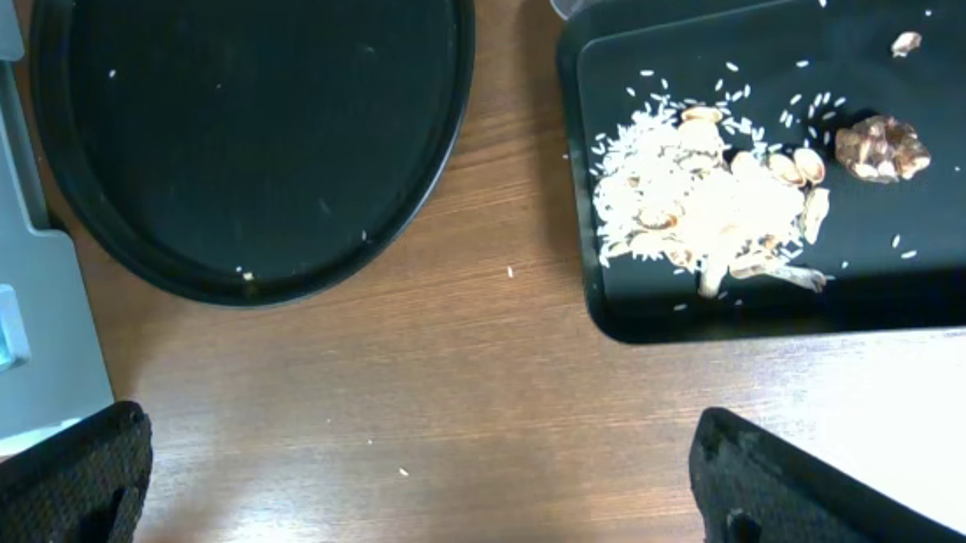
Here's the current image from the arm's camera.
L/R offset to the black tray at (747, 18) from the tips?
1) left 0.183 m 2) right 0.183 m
2
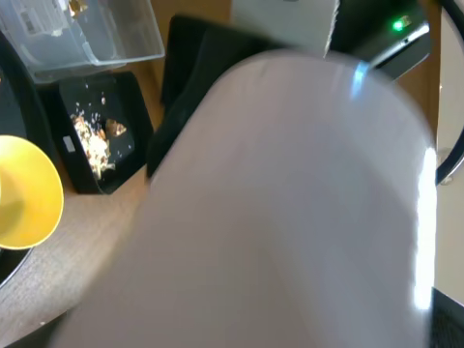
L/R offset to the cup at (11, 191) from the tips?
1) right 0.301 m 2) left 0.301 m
2
